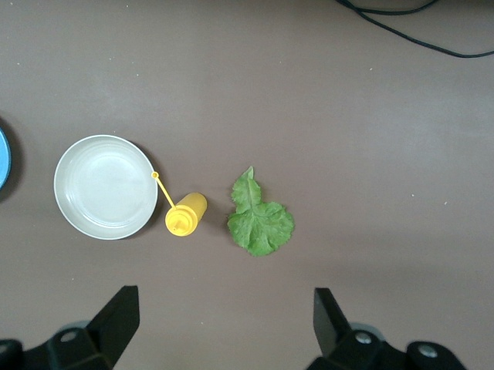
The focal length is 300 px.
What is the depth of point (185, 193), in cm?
57.0
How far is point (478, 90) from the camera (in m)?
0.535
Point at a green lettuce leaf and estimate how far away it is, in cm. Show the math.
Location: (260, 220)
Opposite edges: (232, 190), (278, 248)
Size in the image = sqrt((278 - 232)^2 + (248 - 190)^2) = 74 px
True size: about 14.1 cm
Distance from the camera = focal length * true size / size in the image = 300 * 14.1 / 74 = 57.2 cm
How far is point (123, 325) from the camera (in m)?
0.131
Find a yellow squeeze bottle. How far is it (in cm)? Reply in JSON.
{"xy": [184, 214], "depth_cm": 42.3}
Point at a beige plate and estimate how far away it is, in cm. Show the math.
Location: (104, 186)
Opposite edges: (105, 135), (105, 240)
Size in the image = 240 - 135 = 105 px
True size: about 19.7 cm
Distance from the camera = focal length * true size / size in the image = 300 * 19.7 / 105 = 56.3 cm
